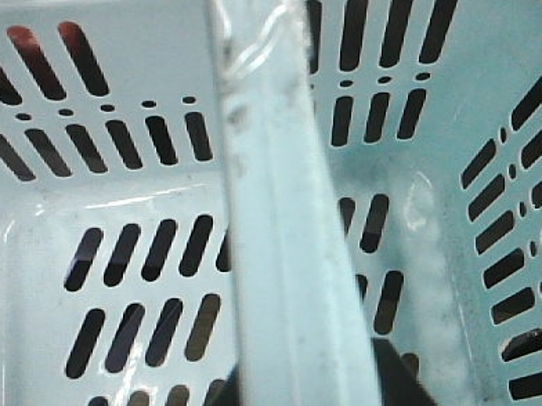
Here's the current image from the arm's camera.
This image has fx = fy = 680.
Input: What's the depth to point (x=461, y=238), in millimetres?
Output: 335 millimetres.
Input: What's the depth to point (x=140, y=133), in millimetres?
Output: 314 millimetres.
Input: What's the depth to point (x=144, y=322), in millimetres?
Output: 341 millimetres.
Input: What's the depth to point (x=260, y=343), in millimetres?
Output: 81 millimetres.
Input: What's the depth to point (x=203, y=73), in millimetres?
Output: 279 millimetres.
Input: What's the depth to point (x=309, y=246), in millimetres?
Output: 86 millimetres.
